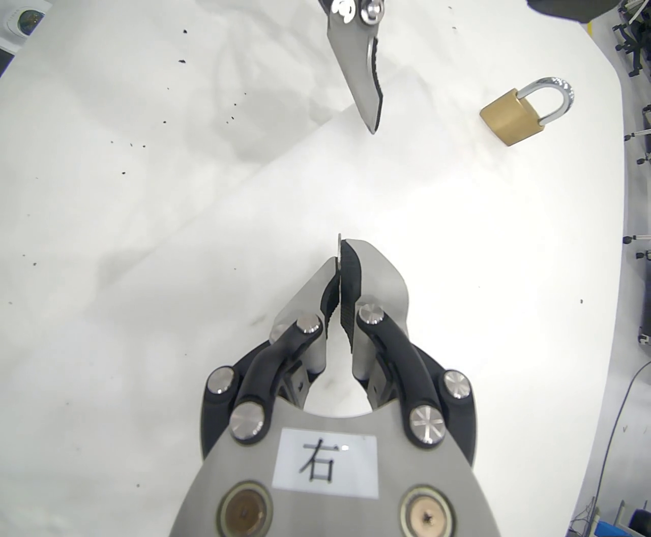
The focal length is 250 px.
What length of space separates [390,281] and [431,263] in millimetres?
103

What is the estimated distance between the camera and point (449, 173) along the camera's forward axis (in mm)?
192

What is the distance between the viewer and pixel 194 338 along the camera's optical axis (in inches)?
4.89

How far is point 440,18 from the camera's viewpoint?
0.682ft

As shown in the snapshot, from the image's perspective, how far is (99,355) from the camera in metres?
0.110

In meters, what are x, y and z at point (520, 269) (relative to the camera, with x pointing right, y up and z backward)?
(0.170, -0.014, -0.211)

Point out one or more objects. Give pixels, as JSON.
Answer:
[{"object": "key", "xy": [338, 245]}]

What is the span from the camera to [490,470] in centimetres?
18.4

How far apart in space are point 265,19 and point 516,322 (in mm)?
302

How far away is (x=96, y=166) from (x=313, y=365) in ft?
0.481

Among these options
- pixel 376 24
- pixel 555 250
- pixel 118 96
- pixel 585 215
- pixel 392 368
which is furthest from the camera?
pixel 585 215

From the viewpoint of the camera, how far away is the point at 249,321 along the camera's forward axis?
0.134 m

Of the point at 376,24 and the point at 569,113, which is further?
the point at 569,113

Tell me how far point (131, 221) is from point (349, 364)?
146mm

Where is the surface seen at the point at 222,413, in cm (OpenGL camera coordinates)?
(-2.8, -4.3, -6.2)

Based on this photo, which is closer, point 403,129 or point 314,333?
point 314,333

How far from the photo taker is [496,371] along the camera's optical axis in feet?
0.630

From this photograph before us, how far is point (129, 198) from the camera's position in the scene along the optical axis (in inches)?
4.78
